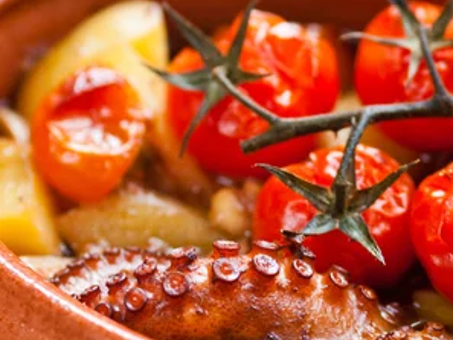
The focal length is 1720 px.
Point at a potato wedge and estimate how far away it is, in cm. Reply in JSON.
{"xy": [136, 221], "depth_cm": 34.1}
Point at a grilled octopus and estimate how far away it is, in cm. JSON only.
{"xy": [266, 314], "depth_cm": 29.6}
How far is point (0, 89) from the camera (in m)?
0.365
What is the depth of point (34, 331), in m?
0.280
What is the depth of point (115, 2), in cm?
37.7
